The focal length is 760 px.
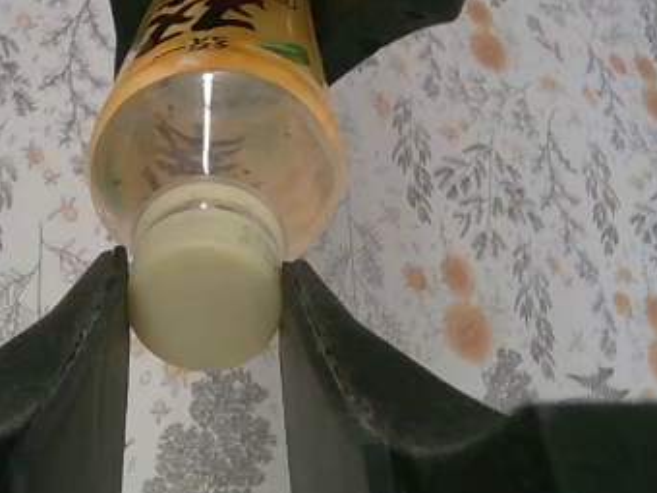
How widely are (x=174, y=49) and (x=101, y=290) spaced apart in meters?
0.068

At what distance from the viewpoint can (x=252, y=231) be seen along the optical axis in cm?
14.5

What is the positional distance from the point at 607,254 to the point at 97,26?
449 mm

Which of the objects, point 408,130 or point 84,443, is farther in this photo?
point 408,130

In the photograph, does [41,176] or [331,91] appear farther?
[331,91]

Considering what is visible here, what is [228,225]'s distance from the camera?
14.2 cm

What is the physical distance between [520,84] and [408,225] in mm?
205

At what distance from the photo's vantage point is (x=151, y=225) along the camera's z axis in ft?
0.479

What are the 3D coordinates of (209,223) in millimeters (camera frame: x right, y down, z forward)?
(-22, -4, 141)

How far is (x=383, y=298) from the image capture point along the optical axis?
537mm

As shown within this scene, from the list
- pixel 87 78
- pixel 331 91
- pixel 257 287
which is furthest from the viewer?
pixel 331 91

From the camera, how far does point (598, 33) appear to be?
77.1 centimetres

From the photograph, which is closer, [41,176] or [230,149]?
[230,149]

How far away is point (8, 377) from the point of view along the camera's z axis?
0.085 meters

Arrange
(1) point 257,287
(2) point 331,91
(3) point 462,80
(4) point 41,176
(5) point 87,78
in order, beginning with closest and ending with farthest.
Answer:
(1) point 257,287, (4) point 41,176, (5) point 87,78, (2) point 331,91, (3) point 462,80

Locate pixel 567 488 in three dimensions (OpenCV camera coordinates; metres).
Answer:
(0.012, 0.012, 0.041)

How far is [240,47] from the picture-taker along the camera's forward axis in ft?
0.545

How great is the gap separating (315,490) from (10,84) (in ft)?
1.360

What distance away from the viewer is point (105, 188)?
0.564 feet

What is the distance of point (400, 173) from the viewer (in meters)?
0.583

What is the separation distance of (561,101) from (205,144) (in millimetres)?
600

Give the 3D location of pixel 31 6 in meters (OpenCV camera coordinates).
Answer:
(-0.196, -0.158, 0.471)
